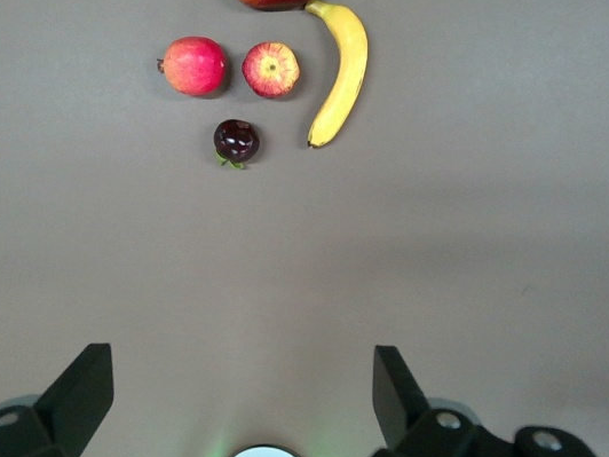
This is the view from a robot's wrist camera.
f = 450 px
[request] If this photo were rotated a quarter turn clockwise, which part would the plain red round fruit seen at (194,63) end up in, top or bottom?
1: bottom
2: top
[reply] 2: top
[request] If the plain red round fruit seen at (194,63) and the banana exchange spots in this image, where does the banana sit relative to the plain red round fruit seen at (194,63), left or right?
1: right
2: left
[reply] 2: left
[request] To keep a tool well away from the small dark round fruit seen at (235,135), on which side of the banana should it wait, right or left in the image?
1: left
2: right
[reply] 2: right
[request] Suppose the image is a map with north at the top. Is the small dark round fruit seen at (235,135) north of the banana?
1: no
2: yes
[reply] 1: no
